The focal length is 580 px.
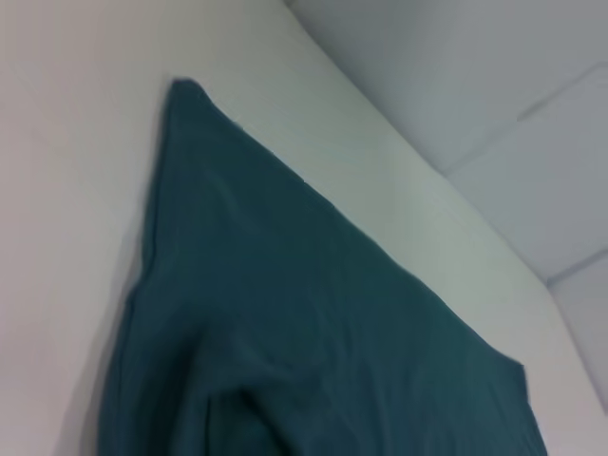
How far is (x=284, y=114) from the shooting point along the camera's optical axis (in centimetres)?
58.8

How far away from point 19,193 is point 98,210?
4.2 centimetres

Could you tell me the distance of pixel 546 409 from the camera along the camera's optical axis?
707 mm

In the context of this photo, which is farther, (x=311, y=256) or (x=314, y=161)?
(x=314, y=161)

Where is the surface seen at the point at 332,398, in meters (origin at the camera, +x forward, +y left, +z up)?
(0.369, -0.022, -0.106)

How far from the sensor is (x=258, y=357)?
33.3 centimetres

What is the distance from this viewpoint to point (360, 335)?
44.5 cm

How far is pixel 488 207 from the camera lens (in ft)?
3.373

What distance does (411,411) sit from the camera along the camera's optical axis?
1.441 feet

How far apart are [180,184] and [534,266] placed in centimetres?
92.8

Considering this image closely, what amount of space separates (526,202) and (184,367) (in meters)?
0.884

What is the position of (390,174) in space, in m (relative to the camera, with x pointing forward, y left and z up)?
(0.759, -0.122, 0.076)

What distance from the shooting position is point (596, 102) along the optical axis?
0.900 metres

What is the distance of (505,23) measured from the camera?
820 mm

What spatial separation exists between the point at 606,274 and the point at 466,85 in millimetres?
485

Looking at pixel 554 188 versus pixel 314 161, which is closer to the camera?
pixel 314 161

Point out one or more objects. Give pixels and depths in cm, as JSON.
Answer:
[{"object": "pale tiled floor", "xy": [475, 76], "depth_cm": 86.9}, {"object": "shirt", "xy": [286, 314], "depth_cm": 38.1}]

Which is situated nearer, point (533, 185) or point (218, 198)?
point (218, 198)
